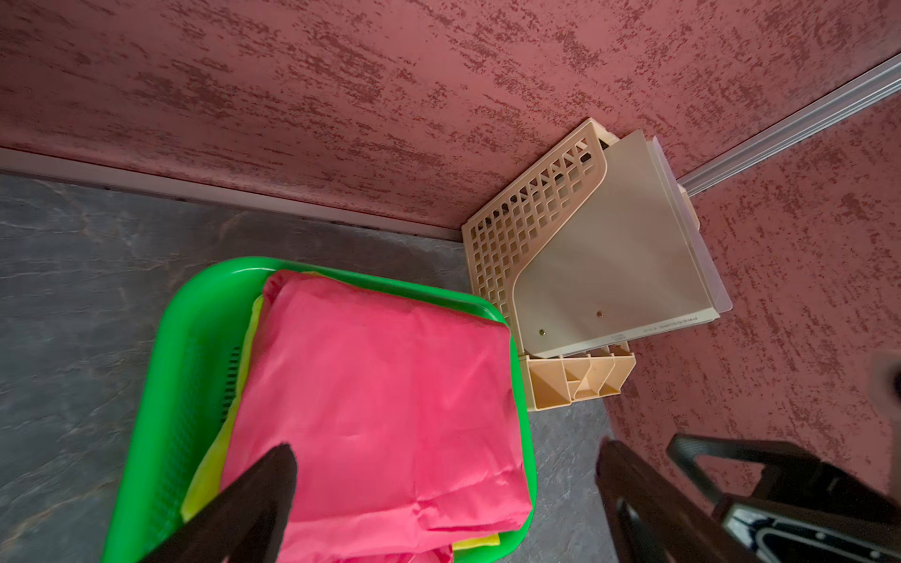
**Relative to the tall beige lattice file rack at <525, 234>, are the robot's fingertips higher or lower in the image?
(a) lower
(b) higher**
a

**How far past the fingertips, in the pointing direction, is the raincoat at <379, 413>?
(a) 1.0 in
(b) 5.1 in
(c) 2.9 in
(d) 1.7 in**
b

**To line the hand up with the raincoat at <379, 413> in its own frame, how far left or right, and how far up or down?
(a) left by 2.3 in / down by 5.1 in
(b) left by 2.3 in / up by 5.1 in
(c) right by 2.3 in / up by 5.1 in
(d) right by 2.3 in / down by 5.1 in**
a

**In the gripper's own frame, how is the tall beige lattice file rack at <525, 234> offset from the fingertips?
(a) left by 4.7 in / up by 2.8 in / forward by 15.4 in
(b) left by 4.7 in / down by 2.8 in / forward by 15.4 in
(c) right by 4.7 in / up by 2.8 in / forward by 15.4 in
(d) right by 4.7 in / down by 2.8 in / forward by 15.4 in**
d

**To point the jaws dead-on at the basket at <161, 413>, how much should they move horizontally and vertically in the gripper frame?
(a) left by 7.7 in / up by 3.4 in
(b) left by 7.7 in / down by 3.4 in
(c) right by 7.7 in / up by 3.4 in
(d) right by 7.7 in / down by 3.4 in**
b

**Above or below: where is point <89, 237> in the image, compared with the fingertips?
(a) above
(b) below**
a

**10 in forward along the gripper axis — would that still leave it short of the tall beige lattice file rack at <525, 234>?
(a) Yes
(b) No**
a

